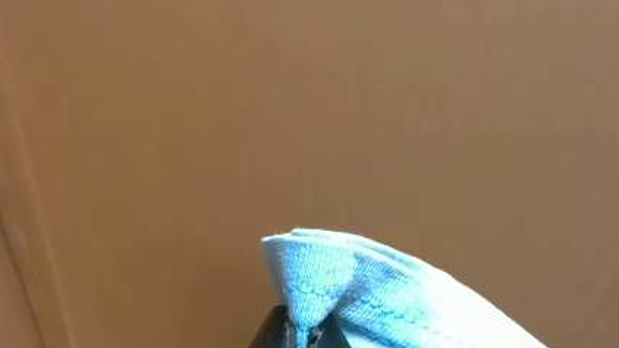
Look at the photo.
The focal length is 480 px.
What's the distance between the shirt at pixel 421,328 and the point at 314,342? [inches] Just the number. 1.5
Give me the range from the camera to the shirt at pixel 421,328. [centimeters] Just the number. 10.5
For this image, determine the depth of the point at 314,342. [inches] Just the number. 3.0
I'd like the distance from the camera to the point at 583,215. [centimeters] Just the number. 46.1
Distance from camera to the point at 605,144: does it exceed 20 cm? Yes.
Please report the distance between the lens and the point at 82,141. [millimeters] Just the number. 514
